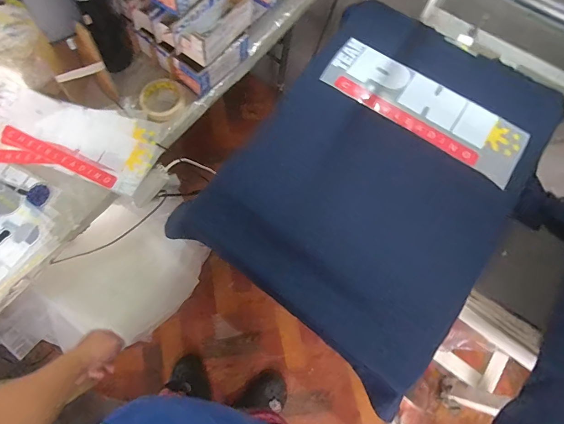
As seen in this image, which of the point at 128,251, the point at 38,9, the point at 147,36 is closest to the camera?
the point at 38,9

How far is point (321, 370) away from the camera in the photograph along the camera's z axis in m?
1.403

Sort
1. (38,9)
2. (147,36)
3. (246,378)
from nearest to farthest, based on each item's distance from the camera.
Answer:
(38,9)
(147,36)
(246,378)

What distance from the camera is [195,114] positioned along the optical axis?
0.797 metres

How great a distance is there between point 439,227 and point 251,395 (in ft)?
3.202

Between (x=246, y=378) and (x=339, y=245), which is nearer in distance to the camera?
(x=339, y=245)

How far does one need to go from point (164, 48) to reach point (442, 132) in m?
0.584

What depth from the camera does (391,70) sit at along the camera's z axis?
695mm

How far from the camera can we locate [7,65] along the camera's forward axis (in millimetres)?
661

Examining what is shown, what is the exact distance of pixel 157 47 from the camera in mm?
743

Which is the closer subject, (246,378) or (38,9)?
(38,9)

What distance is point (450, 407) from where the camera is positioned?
1.388 m

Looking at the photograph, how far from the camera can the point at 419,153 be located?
0.660 meters

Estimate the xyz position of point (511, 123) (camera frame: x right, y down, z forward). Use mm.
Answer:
(405, -161, 686)

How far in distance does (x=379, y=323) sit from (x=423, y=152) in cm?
30.0

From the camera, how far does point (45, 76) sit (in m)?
0.701

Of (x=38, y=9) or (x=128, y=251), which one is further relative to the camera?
(x=128, y=251)

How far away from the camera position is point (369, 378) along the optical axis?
57.6 centimetres

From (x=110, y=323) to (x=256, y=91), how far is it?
1.339m

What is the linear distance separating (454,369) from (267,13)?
4.018 feet

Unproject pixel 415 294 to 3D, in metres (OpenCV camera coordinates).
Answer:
(0.205, 0.127, 0.608)

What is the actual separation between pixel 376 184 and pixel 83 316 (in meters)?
0.764

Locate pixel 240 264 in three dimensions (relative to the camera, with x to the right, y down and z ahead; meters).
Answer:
(-0.074, 0.089, 0.632)
